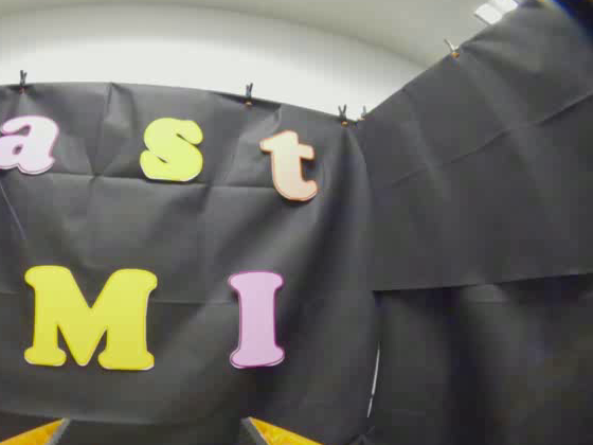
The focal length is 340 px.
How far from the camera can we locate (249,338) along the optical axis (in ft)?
2.903

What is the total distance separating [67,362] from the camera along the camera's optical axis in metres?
0.645

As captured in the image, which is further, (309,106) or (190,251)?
(309,106)

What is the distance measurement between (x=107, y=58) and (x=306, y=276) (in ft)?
3.644

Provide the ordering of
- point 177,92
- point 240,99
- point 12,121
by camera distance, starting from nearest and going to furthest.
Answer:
point 12,121, point 177,92, point 240,99

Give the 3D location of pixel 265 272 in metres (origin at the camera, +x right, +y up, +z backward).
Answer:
(-0.088, -0.163, -0.964)

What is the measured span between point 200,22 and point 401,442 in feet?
6.385

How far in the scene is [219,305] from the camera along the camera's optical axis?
2.893 feet

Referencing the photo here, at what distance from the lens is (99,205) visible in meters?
0.815

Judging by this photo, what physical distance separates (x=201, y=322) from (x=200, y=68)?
1.029 meters

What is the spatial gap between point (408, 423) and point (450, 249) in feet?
1.886

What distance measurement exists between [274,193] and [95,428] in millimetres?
944

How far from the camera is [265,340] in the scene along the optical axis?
904mm

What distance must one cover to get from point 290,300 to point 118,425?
0.630 metres

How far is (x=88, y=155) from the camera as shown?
0.847m

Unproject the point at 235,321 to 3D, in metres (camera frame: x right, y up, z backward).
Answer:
(-0.158, -0.308, -0.886)

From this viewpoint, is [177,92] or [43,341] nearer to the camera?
[43,341]

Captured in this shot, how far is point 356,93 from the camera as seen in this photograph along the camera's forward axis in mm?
1454

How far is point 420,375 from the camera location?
867 millimetres

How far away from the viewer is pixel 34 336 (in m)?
0.623

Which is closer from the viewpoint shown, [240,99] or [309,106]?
[240,99]

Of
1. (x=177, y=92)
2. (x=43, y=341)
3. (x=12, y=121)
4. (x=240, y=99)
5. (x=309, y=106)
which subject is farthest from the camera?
(x=309, y=106)

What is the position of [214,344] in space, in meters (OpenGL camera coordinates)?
(-0.206, -0.374, -0.840)
